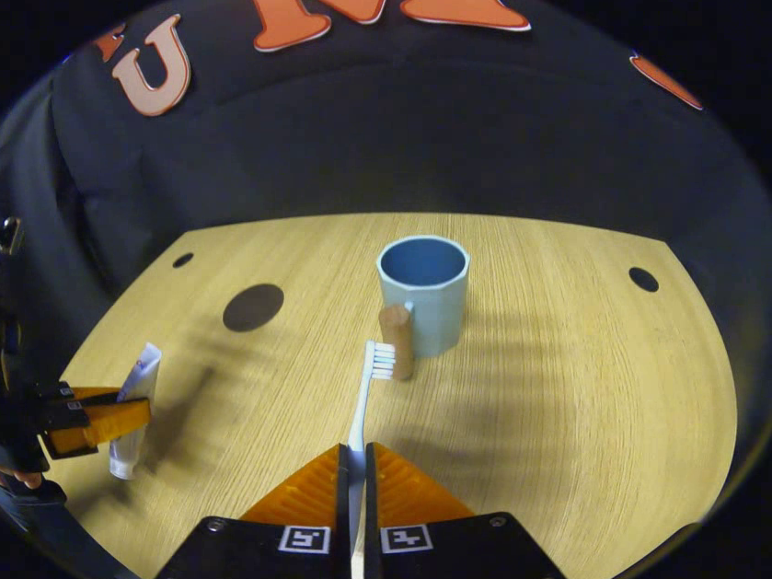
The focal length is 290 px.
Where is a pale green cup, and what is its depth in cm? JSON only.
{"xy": [424, 293], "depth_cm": 21.5}
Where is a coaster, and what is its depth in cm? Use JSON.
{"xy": [253, 306], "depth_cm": 41.7}
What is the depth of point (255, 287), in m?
0.448
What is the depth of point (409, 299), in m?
0.224
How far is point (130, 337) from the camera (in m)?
0.446
